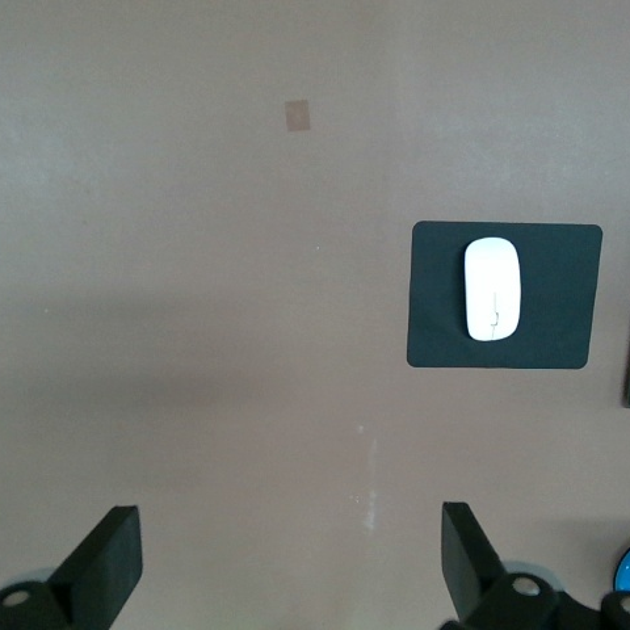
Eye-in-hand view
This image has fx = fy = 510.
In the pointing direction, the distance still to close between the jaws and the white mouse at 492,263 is 0.383 m.
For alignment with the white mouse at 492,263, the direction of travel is right.
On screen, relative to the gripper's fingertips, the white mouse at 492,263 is higher.
